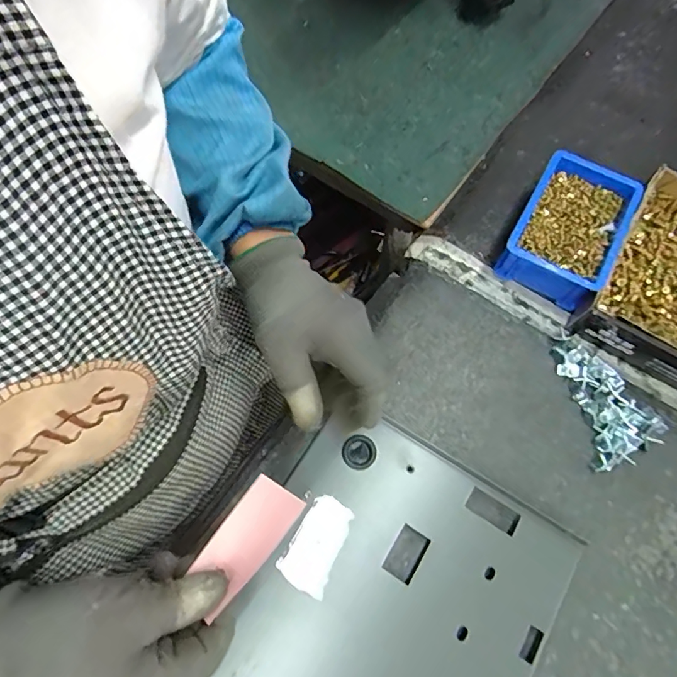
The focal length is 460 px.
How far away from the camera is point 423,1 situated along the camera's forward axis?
0.65 meters

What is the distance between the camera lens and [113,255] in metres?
0.17

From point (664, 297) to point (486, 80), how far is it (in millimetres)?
336

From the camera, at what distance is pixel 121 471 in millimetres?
289

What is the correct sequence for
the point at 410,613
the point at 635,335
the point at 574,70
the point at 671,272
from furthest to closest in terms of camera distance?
1. the point at 574,70
2. the point at 671,272
3. the point at 635,335
4. the point at 410,613

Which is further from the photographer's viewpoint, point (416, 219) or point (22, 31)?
point (416, 219)

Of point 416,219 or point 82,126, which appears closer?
point 82,126

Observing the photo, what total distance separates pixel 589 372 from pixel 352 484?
25.7 cm

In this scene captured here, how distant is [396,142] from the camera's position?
540mm

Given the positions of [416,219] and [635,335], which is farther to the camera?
[416,219]

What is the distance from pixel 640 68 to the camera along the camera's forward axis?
23.56 inches

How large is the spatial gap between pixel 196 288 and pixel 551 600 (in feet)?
1.22

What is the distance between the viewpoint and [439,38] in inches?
24.67

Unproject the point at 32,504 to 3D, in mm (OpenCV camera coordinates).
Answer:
(-159, 86, 240)

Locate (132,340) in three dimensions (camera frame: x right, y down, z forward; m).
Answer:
(-0.087, 0.001, 0.195)

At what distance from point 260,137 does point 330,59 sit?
0.35 meters

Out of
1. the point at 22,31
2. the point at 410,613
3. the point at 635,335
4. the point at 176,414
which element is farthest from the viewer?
the point at 635,335

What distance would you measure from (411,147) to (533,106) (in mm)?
175

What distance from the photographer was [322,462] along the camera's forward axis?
404 millimetres

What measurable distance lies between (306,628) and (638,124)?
2.111 ft

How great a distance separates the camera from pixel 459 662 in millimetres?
357

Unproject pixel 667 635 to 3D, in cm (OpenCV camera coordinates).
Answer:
(27.3, 24.7, 38.4)

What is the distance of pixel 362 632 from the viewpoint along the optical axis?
36.0 centimetres
